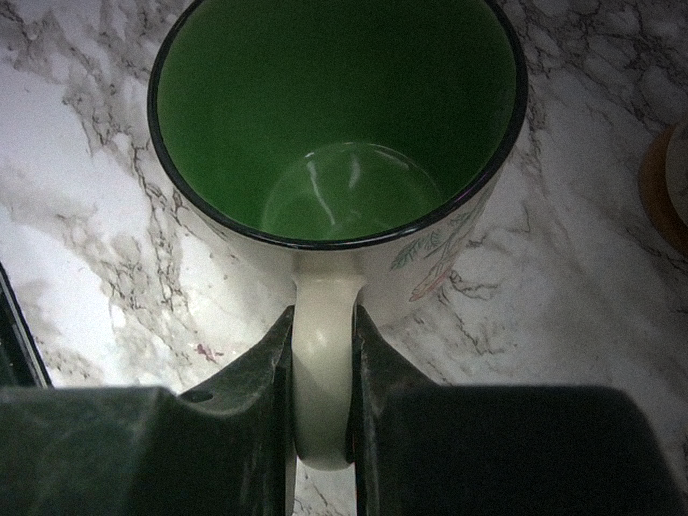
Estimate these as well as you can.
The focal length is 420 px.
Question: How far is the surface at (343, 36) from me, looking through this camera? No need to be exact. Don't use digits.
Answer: six inches

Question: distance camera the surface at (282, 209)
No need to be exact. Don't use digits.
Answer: eight inches

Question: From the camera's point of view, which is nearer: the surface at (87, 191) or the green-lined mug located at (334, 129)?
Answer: the green-lined mug located at (334, 129)

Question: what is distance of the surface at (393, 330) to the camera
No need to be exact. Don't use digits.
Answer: eight inches

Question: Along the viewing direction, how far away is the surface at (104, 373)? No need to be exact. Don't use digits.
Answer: eight inches

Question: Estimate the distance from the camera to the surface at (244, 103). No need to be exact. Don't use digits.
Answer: six inches

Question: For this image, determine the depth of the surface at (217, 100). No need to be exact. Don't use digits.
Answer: six inches

